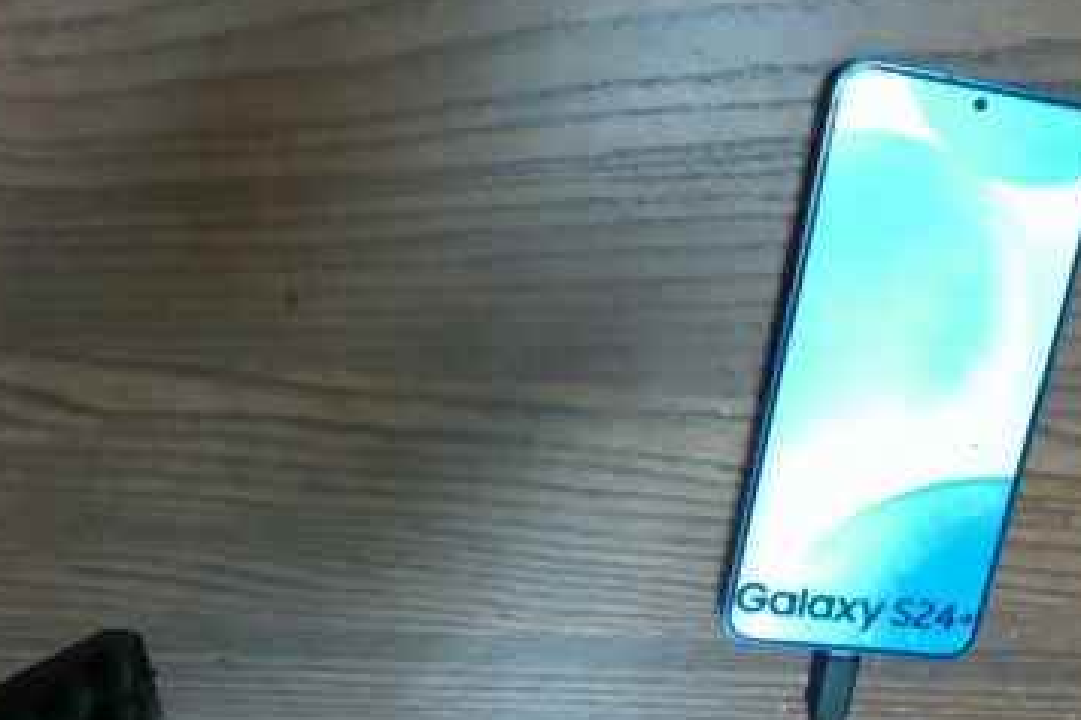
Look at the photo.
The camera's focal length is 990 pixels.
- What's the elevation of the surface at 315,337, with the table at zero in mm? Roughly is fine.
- It's 0mm up.
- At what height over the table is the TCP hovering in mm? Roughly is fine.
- The tips are 163mm up.
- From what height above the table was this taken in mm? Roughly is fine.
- It's 247mm up.
